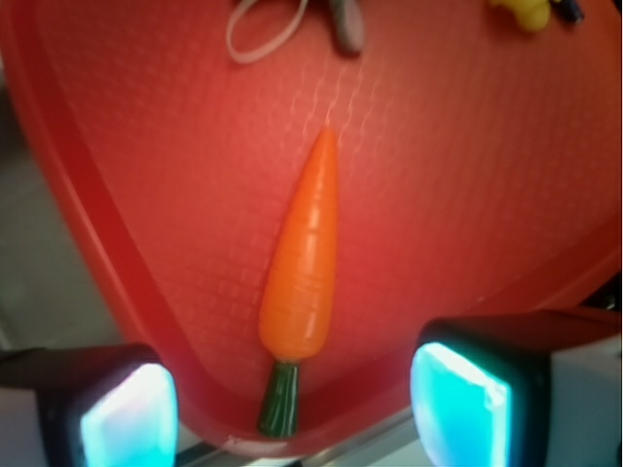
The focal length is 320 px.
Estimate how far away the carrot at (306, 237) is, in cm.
13.9
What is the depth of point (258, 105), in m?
0.148
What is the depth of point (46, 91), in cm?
14.4
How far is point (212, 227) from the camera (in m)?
0.152
